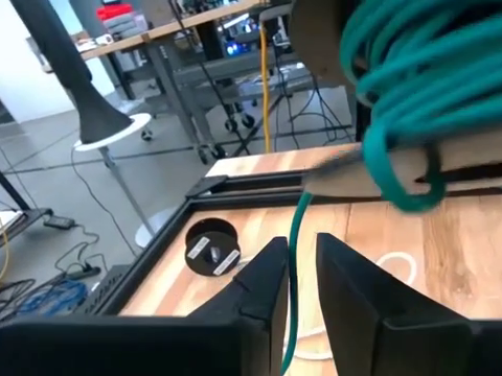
the spool at column 212, row 255 - width: 0.063 m
lens-to-spool at column 212, row 255 distance: 0.415 m
